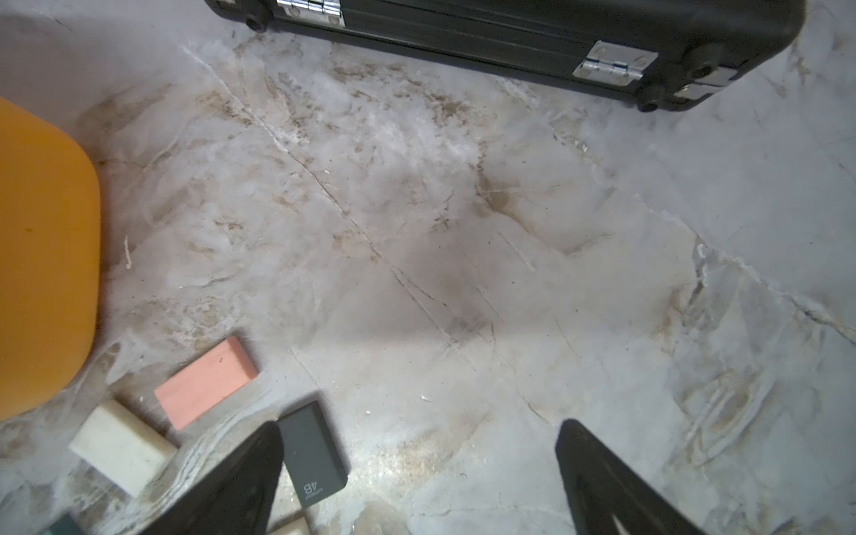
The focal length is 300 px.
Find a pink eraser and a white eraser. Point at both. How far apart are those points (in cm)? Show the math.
Pink eraser: pixel (221, 370), depth ≈ 16.0 cm
White eraser: pixel (114, 441), depth ≈ 15.5 cm
Difference across the image ≈ 6.1 cm
Depth difference = 16.0 − 15.5 = 0.5 cm
Total distance = √(difference across the image² + depth difference²) = √(6.1² + 0.5²) = 6.1 cm
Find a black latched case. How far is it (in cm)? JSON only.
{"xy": [655, 54], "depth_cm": 14.9}
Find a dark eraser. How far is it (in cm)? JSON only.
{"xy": [313, 461], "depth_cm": 15.9}
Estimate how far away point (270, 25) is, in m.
0.175
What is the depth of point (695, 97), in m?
0.172
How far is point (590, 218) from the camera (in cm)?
18.6
